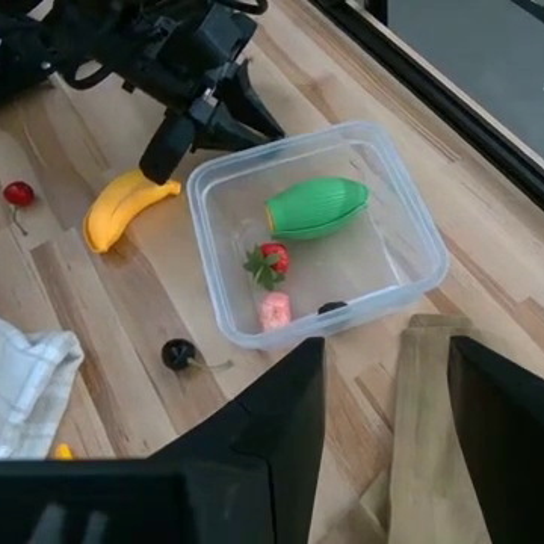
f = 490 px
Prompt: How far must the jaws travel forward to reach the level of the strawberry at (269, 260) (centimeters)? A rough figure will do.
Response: 28cm

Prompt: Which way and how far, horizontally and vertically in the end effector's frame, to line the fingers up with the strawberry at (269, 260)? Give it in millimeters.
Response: left: 73mm, down: 74mm

